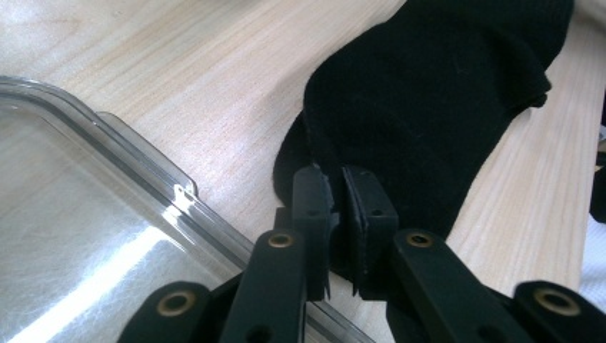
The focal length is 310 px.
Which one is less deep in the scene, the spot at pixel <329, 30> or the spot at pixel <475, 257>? The spot at pixel <475, 257>.
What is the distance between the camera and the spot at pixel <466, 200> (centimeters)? 14.1 centimetres.
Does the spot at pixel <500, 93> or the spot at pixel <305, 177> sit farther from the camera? The spot at pixel <500, 93>.
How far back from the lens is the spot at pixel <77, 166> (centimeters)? 10.0 centimetres.
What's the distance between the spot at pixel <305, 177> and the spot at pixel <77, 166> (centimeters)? 7.4 centimetres.
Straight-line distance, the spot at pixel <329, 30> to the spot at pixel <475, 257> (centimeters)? 12.9 centimetres.
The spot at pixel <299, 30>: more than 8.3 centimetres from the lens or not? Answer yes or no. Yes.
